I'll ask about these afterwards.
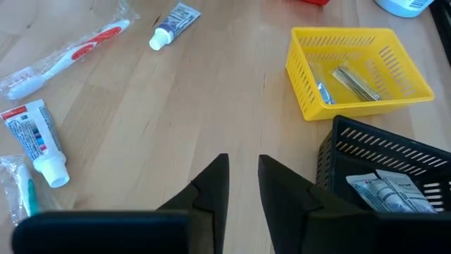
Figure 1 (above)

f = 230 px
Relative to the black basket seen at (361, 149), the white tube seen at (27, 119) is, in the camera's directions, 0.354 m to the left, 0.033 m up and 0.036 m back.
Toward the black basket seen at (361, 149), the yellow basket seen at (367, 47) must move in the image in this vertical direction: down.
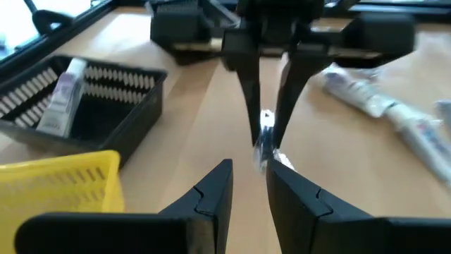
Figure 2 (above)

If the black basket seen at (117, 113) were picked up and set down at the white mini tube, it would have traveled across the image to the right.
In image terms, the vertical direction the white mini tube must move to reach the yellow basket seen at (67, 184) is down.
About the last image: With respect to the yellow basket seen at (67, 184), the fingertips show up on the right side of the frame.
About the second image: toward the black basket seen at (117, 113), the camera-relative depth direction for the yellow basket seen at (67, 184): farther
